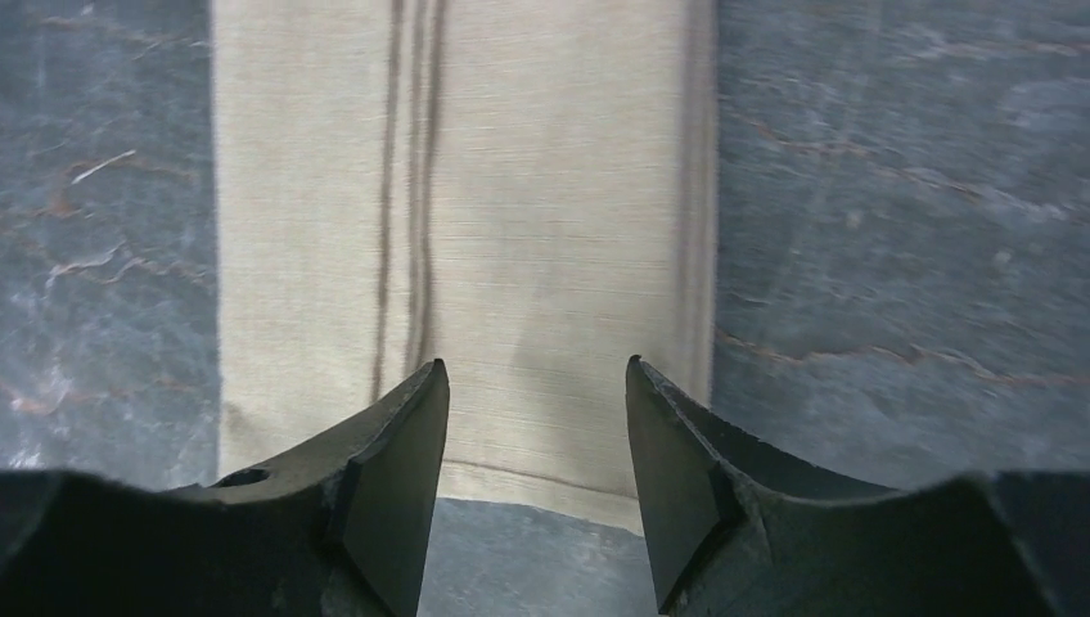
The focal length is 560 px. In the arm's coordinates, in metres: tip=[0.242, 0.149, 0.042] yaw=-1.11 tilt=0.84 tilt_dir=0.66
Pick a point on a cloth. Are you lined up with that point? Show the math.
Cloth: at (467, 142)
Where the gripper would land if lowered straight down: (561, 353)
Gap right in the picture ~ -0.031 m
Gap up in the picture ~ 0.070 m
Picture right, in the arm's axes = (cos(yaw), sin(yaw)) = (cos(-1.11), sin(-1.11)) = (0.445, -0.896)
Picture up, in the arm's axes = (-sin(yaw), cos(yaw)) = (0.896, 0.445)
Move = gap right * picture right + gap up * picture up = -0.031 * (0.445, -0.896) + 0.070 * (0.896, 0.445) = (0.049, 0.059) m
New position = tip + move = (0.242, 0.149) + (0.049, 0.059) = (0.291, 0.208) m
Distance to move = sqrt(0.049**2 + 0.059**2) = 0.077 m
Lined up (within 0.02 m)? 0.077 >= 0.02, so no
